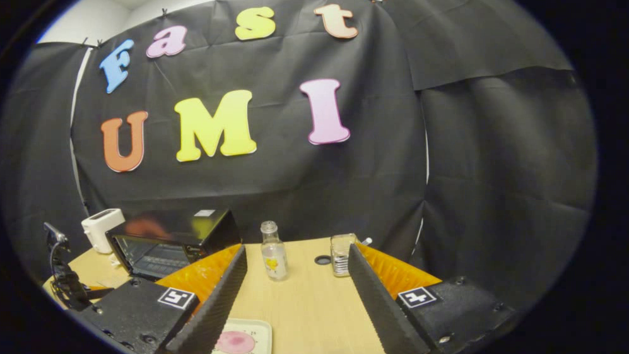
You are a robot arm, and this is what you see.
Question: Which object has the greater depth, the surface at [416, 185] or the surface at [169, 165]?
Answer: surface at [416, 185]

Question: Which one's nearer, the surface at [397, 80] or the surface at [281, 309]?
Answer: surface at [281, 309]

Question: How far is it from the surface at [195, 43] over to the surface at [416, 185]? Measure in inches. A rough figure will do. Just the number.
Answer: 52

